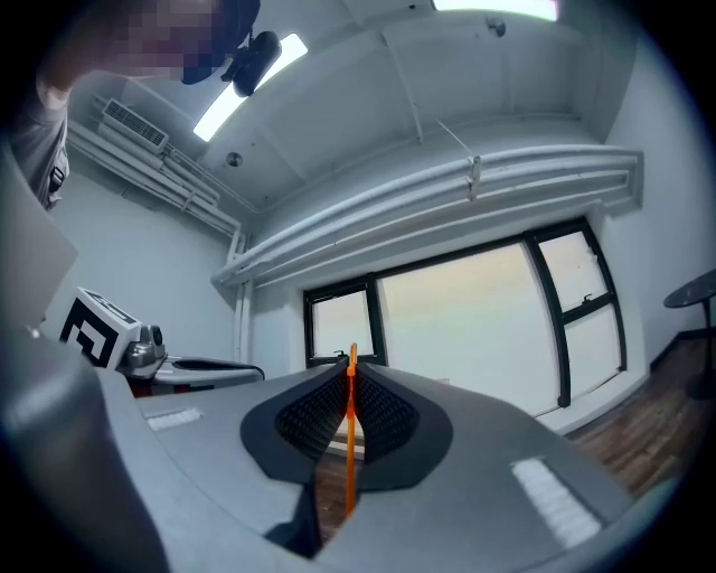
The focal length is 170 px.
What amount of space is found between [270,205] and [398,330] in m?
2.588

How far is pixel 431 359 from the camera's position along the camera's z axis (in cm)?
136.7

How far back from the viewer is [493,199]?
109.9 centimetres

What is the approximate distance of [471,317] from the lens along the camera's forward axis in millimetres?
1305

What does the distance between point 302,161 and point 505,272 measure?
8.305ft

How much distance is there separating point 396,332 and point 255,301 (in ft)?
6.139

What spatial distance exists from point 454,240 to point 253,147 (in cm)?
241.2

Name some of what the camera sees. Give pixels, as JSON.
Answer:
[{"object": "star stick", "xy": [349, 438]}]

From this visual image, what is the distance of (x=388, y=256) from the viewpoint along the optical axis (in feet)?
4.753

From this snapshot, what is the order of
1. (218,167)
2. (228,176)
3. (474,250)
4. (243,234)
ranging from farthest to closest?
(243,234) > (228,176) > (218,167) > (474,250)

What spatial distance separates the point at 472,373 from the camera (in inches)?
46.61

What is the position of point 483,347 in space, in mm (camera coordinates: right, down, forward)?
(1064, 537, 1198)

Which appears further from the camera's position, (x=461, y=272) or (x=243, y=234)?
(x=243, y=234)

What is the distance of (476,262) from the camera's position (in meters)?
1.388

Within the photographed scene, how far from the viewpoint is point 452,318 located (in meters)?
1.376

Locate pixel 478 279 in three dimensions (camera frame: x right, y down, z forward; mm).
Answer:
(1086, -47, 1350)

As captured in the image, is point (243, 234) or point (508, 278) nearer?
point (508, 278)

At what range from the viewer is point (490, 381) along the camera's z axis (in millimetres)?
1097
